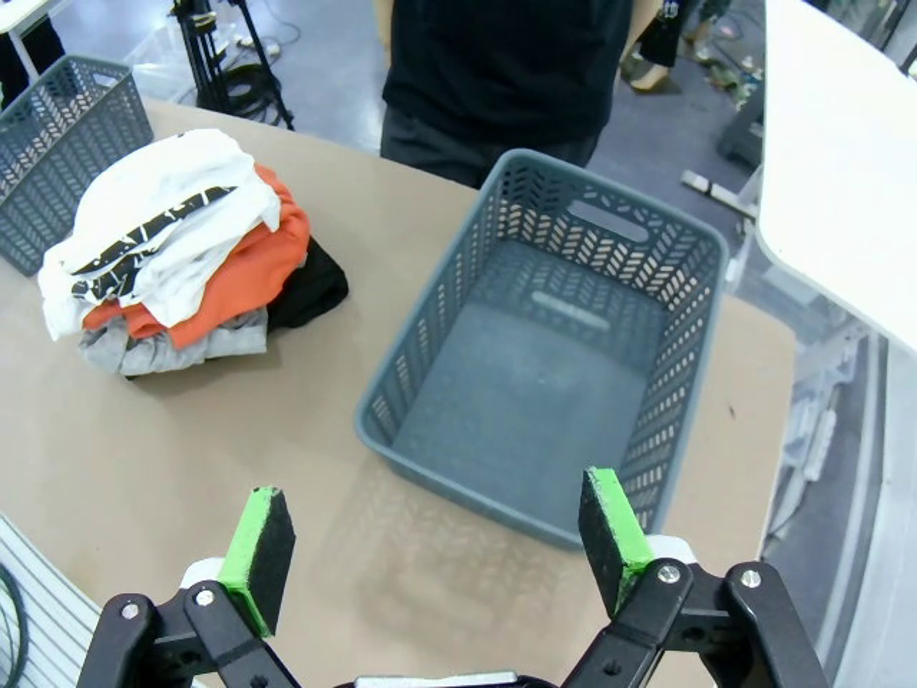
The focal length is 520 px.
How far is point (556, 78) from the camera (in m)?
0.613
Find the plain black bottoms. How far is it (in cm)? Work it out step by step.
Pixel: (308, 280)
Endpoints: (290, 329), (333, 258)
Apparent span = sqrt((333 - 290)**2 + (329 - 258)**2) = 83 px
Actual span ~ 8.2 cm
Distance = focal length * actual span / apparent span = 520 * 8.2 / 83 = 51.4 cm
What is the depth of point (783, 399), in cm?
49.9
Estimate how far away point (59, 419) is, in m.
0.450
